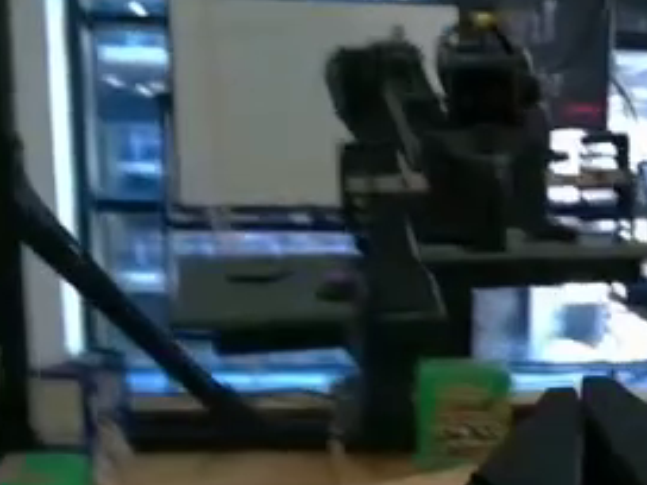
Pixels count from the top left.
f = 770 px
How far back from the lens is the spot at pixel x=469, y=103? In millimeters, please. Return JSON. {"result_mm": 493}
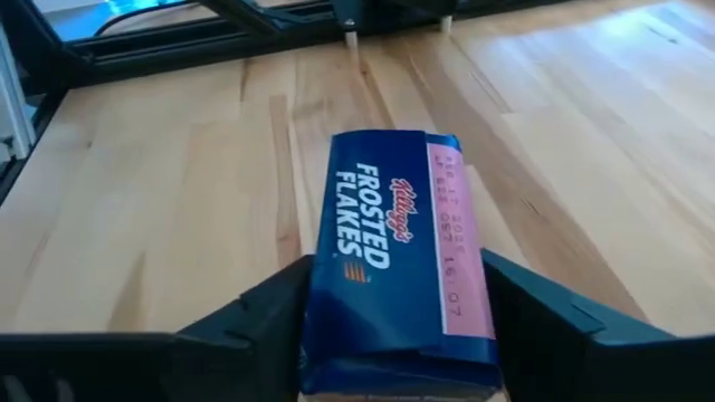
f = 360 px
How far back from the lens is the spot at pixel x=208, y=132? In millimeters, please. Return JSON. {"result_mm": 317}
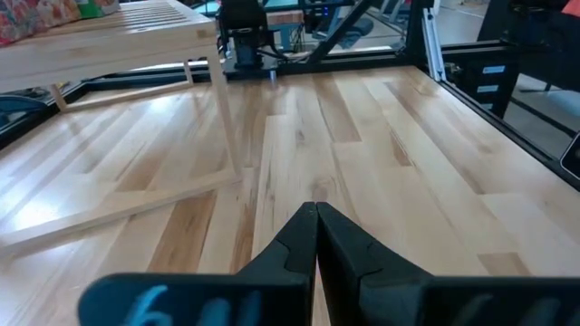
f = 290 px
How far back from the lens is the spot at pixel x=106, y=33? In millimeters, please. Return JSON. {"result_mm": 232}
